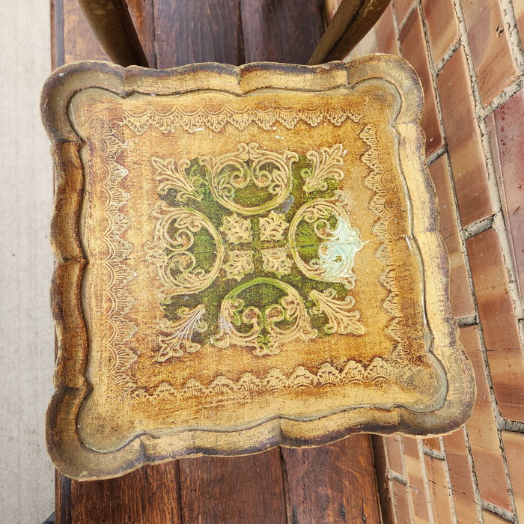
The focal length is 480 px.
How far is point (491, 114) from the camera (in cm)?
47.4
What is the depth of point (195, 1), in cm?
71.2
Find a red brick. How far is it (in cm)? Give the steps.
Pixel: (484, 429)
Edge pixels: (469, 326), (495, 504)
Span in pixels = √((495 − 469)² + (504 − 326)²) = 180 px
Physical span ≈ 19.0 cm
Distance = focal length × physical span ÷ span in pixels = 480 × 19.0 ÷ 180 = 50.7 cm
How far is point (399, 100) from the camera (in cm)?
47.4
